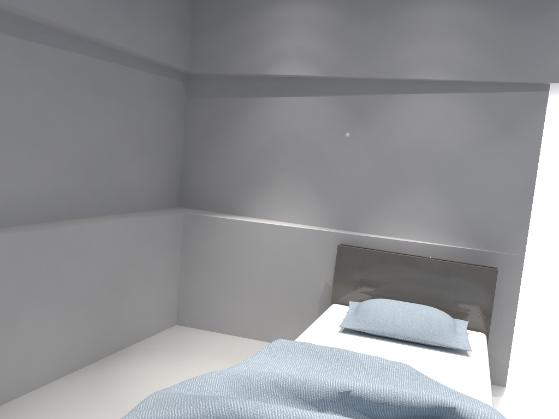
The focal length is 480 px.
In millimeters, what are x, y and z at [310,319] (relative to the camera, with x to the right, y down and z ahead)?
(231, 812, 3557)

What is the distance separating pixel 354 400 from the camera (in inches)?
70.3

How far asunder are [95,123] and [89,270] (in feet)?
3.05

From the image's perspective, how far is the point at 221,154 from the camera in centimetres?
390

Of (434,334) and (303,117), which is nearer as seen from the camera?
(434,334)

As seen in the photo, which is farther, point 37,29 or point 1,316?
point 37,29

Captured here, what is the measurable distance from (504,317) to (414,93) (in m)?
1.62

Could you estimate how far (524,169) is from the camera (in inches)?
123

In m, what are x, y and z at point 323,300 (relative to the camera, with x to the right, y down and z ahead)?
(0.32, 0.66, 3.52)

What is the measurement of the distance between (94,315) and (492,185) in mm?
2692

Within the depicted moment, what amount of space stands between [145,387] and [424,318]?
166 centimetres

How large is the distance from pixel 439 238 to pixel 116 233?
2.16 m

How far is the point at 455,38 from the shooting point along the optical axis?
10.4ft

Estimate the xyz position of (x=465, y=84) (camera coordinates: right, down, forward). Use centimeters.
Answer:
(123, -83, 321)

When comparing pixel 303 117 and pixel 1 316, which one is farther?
pixel 303 117

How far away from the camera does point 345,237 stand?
3442mm

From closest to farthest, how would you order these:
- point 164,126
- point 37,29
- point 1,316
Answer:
point 1,316
point 37,29
point 164,126

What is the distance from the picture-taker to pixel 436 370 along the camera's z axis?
2382mm

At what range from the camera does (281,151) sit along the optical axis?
3716mm

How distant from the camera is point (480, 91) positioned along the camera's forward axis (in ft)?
10.4

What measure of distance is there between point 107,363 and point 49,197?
3.64ft

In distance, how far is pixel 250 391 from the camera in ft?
6.12

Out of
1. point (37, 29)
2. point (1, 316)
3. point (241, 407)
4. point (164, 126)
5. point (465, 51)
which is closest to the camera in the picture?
point (241, 407)
